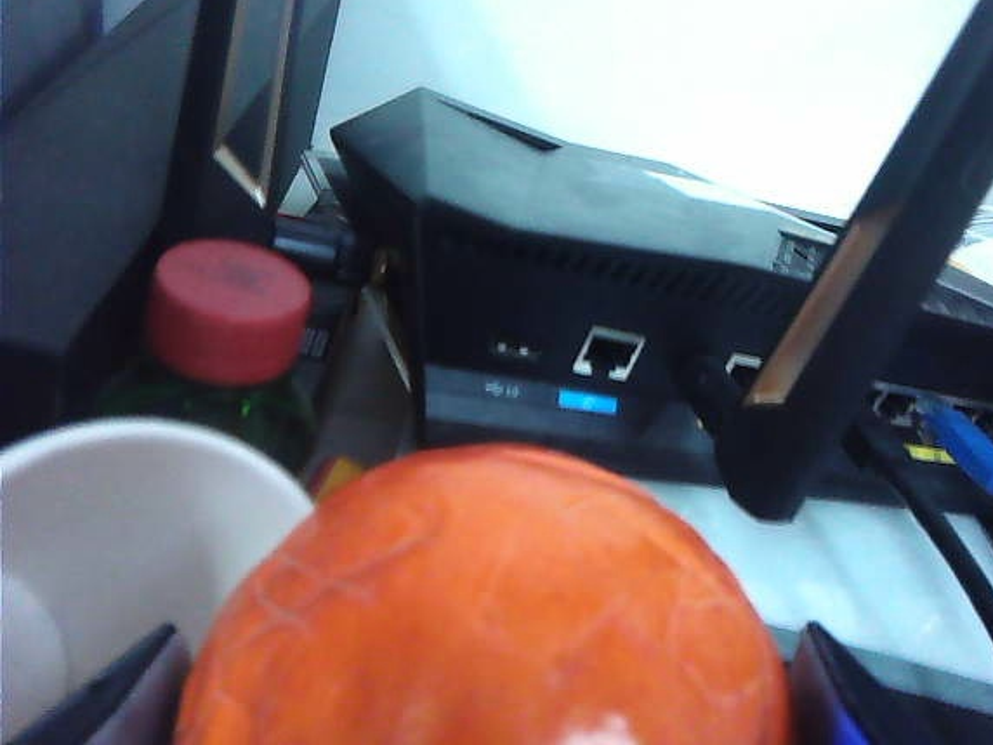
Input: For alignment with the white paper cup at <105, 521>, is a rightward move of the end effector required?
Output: no
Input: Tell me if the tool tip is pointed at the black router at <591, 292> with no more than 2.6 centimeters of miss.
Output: yes
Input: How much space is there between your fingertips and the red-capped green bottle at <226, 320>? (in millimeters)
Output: About 83 millimeters from the red-capped green bottle at <226, 320>.
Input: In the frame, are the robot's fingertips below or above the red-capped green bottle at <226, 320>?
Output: In the frame, the robot's fingertips are below the red-capped green bottle at <226, 320>.
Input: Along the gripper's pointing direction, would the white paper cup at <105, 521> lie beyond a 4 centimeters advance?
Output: no
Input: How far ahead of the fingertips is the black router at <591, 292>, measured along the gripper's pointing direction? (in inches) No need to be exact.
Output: 4 inches in the pointing direction.
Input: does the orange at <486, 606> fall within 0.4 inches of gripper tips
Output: no
